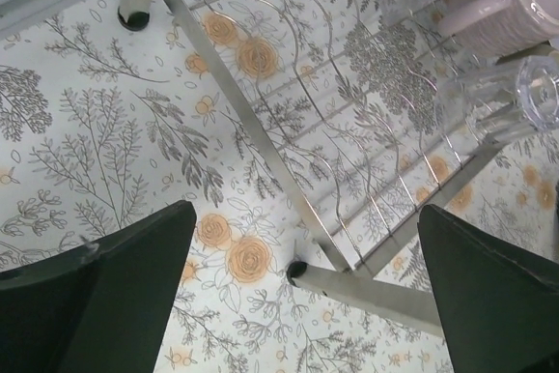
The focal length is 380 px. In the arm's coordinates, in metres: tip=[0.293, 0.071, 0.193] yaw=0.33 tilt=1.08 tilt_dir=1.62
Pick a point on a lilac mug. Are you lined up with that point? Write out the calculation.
Lilac mug: pixel (524, 2)
Where the gripper would land if lowered straight down: (203, 212)
Error right in the image ~ 0.238 m
Error up in the image ~ 0.180 m
Image right, in the arm's axes = (cos(yaw), sin(yaw)) = (cos(0.33), sin(0.33)) = (0.946, 0.324)
Image up, in the arm's axes = (-sin(yaw), cos(yaw)) = (-0.324, 0.946)
Move = error right * image right + error up * image up = 0.238 * (0.946, 0.324) + 0.180 * (-0.324, 0.946) = (0.167, 0.247) m
New position = tip + move = (0.293, 0.071) + (0.167, 0.247) = (0.460, 0.318) m
Length of the move = sqrt(0.167**2 + 0.247**2) = 0.298 m
Lined up (within 0.02 m)? 0.298 >= 0.02, so no
